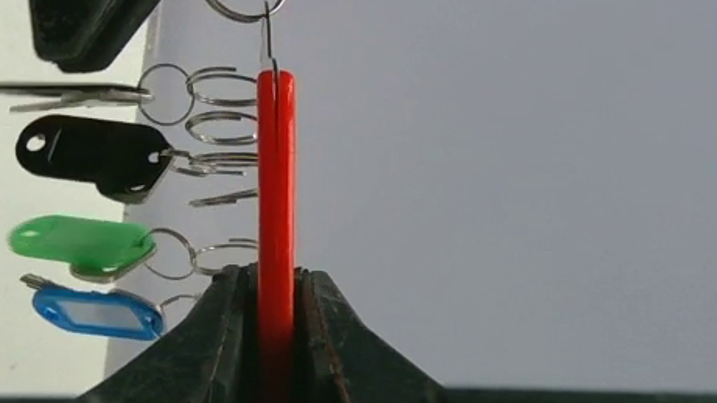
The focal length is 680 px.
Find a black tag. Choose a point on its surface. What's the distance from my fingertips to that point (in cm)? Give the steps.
Where the fingertips would meet: pixel (272, 281), depth ≈ 14.9 cm
Black tag: pixel (104, 153), depth ≈ 19.8 cm
Ahead = object depth - fingertip depth = 19.8 - 14.9 = 4.9 cm
Right of the fingertips ≈ -5.0 cm
Down from the fingertips ≈ -3.1 cm
Total distance = sqrt(ahead^2 + right^2 + down^2) = sqrt(4.9^2 + (-5.0)^2 + (-3.1)^2) = 7.7 cm
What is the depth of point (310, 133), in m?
0.81
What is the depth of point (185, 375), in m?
0.09
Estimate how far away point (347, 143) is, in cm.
78.7
